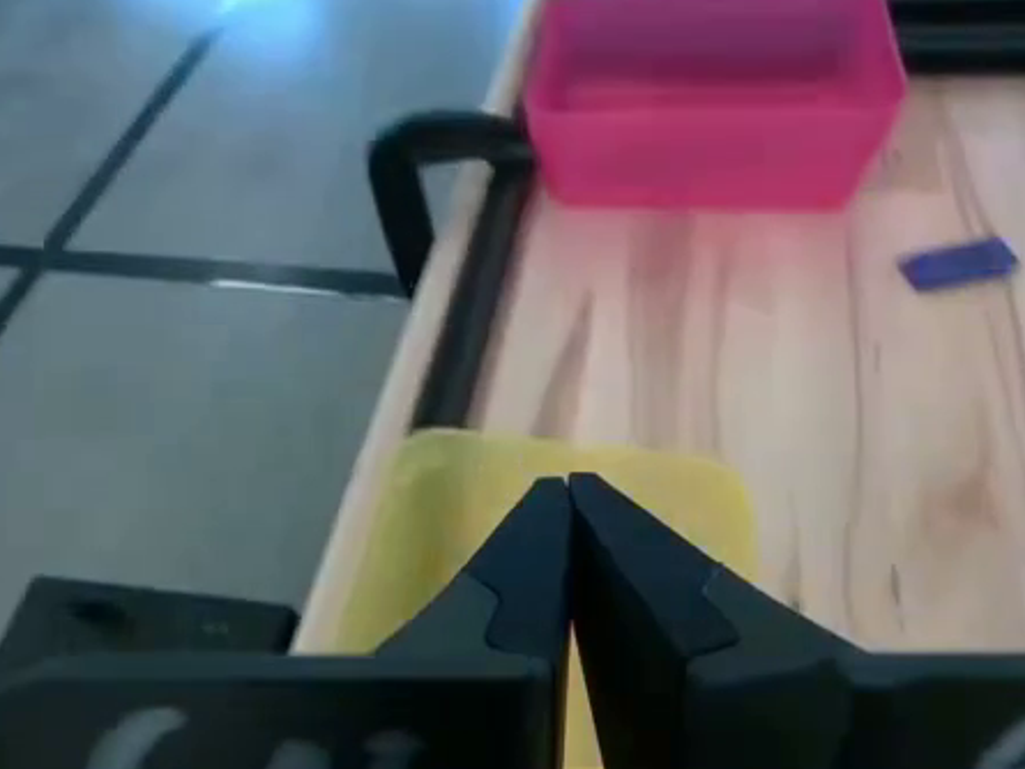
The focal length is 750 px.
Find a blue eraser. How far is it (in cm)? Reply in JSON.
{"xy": [975, 263], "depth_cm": 35.9}
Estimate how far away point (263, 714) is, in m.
0.035
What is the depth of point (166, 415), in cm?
142.1
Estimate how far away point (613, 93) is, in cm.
46.0
